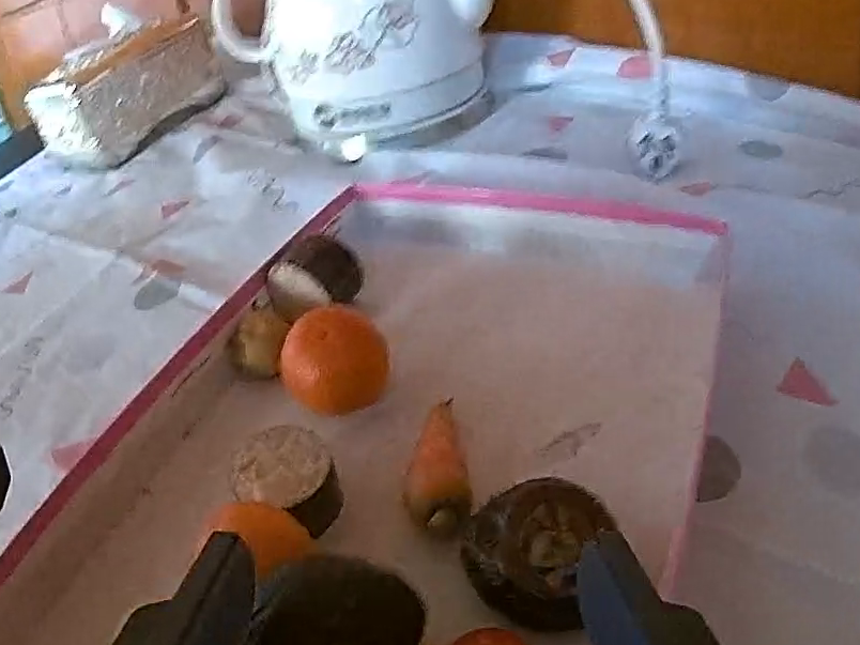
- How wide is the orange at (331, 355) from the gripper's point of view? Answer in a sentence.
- It measures about 38 mm.
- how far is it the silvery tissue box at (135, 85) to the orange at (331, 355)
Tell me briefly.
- Best guess: 444 mm.
